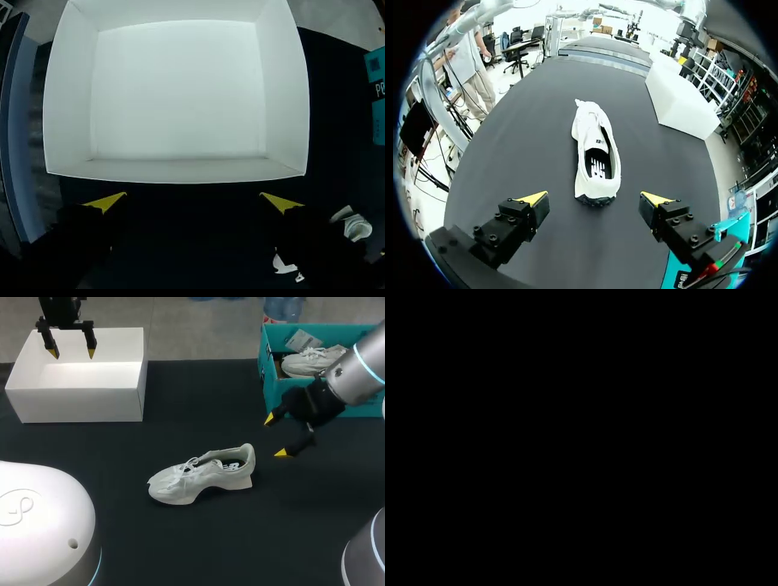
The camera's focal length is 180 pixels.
Estimate the distance that separates the spot at (162, 141) and the white shoebox seen at (176, 81). Use inches. Around 4.8 in
what's the gap in depth from the spot at (291, 149) to the white shoebox seen at (176, 81)
Use inches. Around 3.6 in
Using depth, how far is the spot at (210, 173) from the spot at (149, 88), in inches? Around 8.1 in
Judging from the image, how far is the spot at (291, 149) from the spot at (97, 61), in inches? Around 16.4 in
